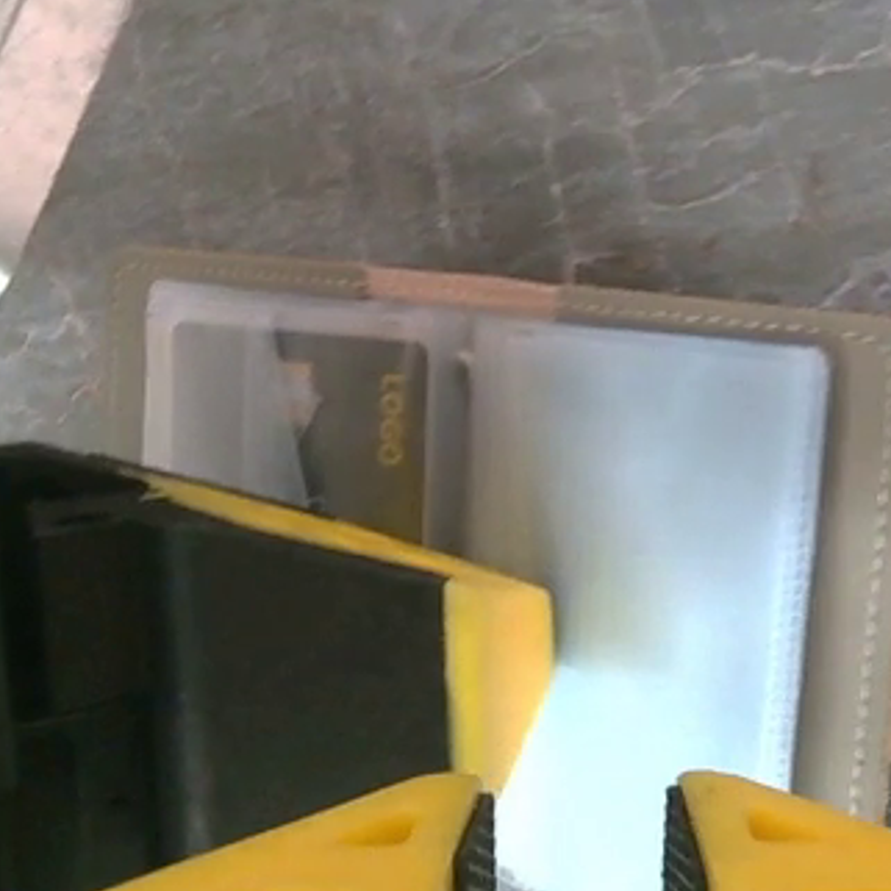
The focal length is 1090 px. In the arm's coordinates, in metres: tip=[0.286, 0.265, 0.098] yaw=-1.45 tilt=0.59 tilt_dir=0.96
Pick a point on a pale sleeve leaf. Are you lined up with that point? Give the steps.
Pale sleeve leaf: at (637, 562)
Spot straight below the gripper: (791, 630)
Gap right in the picture ~ -0.024 m
Gap up in the picture ~ 0.008 m
Picture right, in the arm's axes = (cos(yaw), sin(yaw)) = (cos(-1.45), sin(-1.45)) = (0.121, -0.993)
Picture up, in the arm's axes = (-sin(yaw), cos(yaw)) = (0.993, 0.121)
Move = gap right * picture right + gap up * picture up = -0.024 * (0.121, -0.993) + 0.008 * (0.993, 0.121) = (0.005, 0.025) m
Target = tip + move = (0.286, 0.265) + (0.005, 0.025) = (0.291, 0.290) m
Length of the move = sqrt(0.005**2 + 0.025**2) = 0.025 m
Lined up (within 0.02 m)? 0.025 >= 0.02, so no
